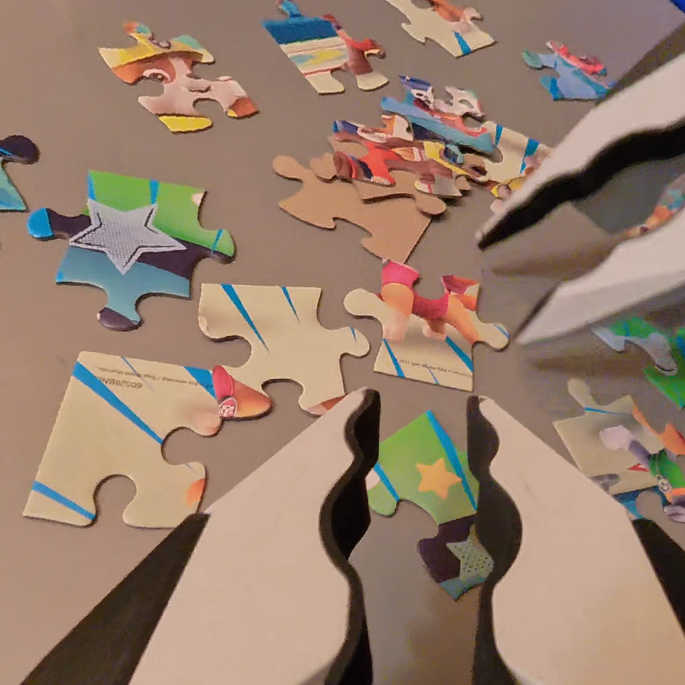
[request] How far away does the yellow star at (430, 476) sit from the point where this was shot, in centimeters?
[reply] around 20.0 centimeters
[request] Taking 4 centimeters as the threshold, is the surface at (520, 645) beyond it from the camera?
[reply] yes
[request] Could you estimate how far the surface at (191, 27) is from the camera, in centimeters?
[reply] around 33.9 centimeters
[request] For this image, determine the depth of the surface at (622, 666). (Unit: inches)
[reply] around 2.4 inches
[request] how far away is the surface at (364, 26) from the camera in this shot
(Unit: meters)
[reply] around 0.374 meters
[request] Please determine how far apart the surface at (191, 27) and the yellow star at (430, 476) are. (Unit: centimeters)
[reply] around 25.8 centimeters
